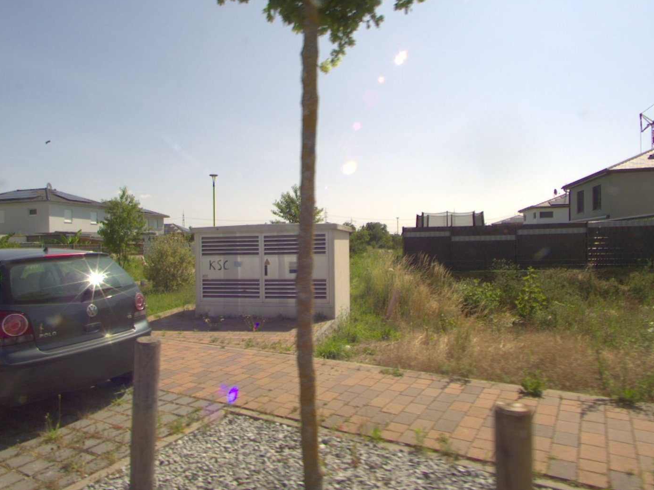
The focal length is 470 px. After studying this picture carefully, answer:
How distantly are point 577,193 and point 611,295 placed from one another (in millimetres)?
29240

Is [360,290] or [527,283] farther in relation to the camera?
[527,283]

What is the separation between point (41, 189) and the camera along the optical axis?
1855 inches

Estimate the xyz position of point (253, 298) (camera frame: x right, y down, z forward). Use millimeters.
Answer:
(-1420, 986, 8826)

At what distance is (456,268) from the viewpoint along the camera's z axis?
2011 cm

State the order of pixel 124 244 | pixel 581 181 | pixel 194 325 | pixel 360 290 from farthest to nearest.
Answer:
pixel 581 181
pixel 124 244
pixel 360 290
pixel 194 325

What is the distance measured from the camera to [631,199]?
35065mm

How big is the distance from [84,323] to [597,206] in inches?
1670

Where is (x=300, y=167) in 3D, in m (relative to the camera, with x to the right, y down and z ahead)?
(-0.14, -0.39, 2.45)

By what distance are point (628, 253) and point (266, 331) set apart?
1688cm

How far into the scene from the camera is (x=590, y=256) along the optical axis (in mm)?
19034

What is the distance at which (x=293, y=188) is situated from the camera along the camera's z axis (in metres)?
28.1

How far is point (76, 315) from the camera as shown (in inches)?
150

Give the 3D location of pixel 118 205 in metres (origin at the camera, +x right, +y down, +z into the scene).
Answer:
(-11.23, -2.07, 24.13)

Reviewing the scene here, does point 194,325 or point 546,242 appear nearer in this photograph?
point 194,325

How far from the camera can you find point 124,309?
430 cm

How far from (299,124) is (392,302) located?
8.71 metres

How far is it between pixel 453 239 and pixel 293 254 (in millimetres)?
12839

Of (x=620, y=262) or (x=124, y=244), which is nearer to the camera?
(x=620, y=262)

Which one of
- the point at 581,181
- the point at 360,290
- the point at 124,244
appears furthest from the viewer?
the point at 581,181

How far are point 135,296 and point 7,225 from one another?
159ft

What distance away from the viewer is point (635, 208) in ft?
115

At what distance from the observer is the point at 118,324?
163 inches
